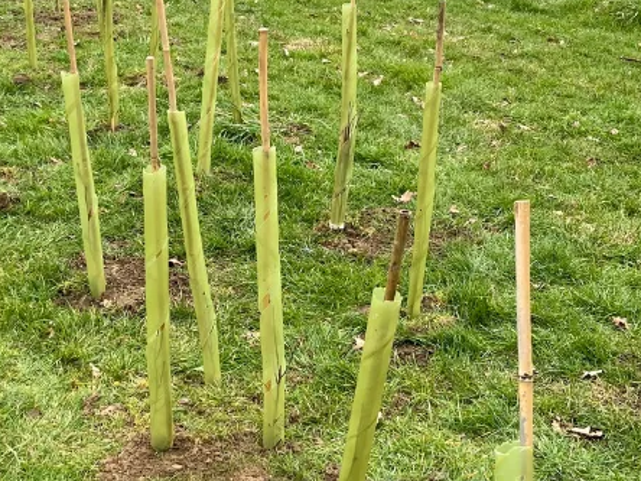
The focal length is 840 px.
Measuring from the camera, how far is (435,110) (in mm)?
2995

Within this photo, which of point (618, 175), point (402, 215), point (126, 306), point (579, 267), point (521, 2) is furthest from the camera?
point (521, 2)

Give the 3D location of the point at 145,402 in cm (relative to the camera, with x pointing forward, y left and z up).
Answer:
(285, 60, -55)

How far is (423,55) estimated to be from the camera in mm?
7125

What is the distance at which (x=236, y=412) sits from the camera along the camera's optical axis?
2857 mm

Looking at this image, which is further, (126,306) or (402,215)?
(126,306)

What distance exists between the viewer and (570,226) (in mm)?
4379

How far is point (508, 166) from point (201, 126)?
1933 mm

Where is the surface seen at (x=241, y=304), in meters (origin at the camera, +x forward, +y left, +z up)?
(3.49, 0.33, -0.26)

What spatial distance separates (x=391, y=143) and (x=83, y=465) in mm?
3190

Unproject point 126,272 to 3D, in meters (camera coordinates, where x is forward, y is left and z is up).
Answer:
(3.63, 0.85, -0.14)

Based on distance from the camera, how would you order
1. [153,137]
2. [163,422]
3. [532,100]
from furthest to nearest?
1. [532,100]
2. [163,422]
3. [153,137]

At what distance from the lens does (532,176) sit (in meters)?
4.96

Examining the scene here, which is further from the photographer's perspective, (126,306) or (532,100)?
(532,100)

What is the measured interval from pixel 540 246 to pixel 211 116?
169 cm

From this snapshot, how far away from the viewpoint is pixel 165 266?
2.34 meters

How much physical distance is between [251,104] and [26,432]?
326 centimetres

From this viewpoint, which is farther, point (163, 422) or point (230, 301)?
point (230, 301)

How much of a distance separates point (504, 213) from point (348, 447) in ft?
9.15

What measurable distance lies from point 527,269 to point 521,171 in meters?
3.68

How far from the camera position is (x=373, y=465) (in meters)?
2.68

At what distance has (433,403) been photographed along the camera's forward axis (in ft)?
9.90

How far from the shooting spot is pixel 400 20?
8.22 meters
